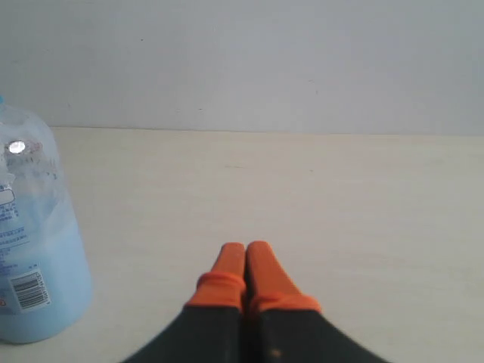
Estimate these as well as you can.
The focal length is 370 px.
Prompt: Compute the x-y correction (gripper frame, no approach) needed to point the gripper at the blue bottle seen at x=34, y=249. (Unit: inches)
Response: 6.0 inches to the left and 3.1 inches down.

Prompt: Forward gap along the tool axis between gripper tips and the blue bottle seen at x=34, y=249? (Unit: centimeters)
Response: 14.0 centimeters.

